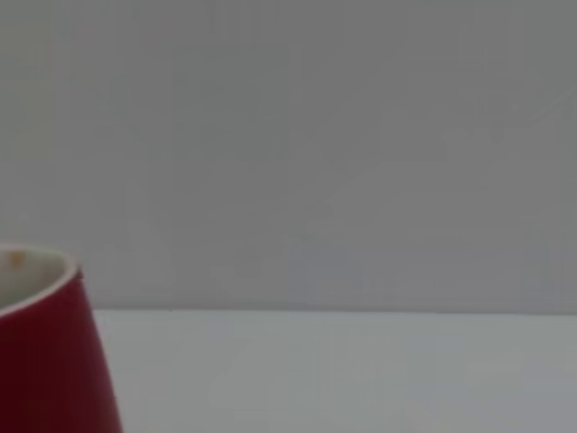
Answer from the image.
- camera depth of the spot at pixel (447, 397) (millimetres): 394
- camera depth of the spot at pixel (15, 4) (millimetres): 492
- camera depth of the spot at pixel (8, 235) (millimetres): 530
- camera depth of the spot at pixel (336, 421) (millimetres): 385
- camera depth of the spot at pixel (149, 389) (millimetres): 430
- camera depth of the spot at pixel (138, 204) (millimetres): 504
